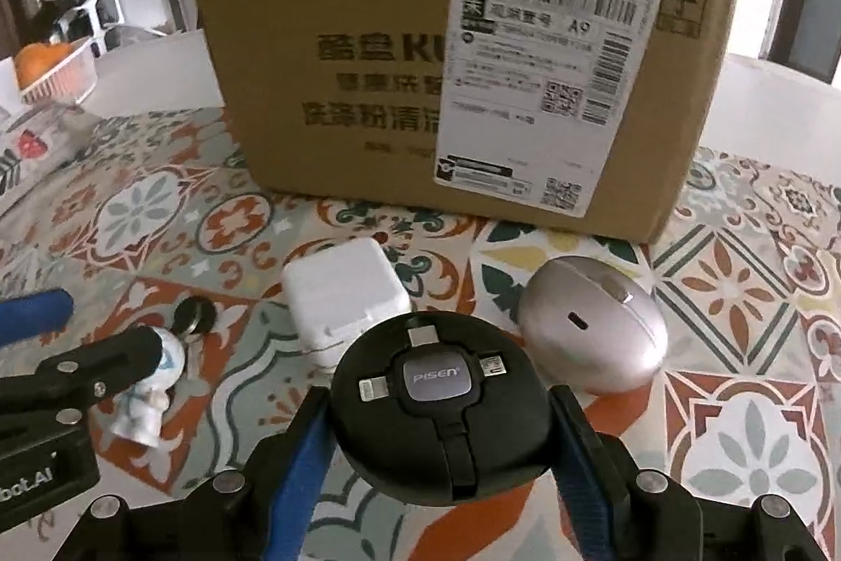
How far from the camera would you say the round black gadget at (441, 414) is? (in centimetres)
9.7 cm.

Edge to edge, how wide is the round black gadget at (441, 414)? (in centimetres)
5.1 cm.

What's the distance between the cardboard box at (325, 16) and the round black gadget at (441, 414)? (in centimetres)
15.5 cm.

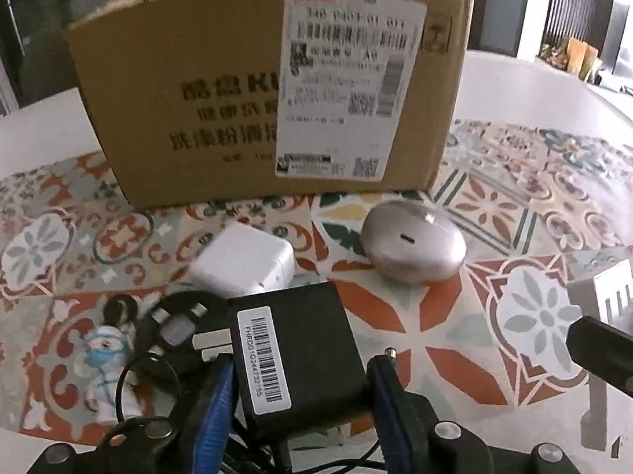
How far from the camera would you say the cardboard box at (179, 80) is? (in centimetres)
17.0 cm.

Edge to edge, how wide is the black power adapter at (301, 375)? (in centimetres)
4.0 cm.

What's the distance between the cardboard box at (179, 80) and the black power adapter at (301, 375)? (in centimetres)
16.8 cm.

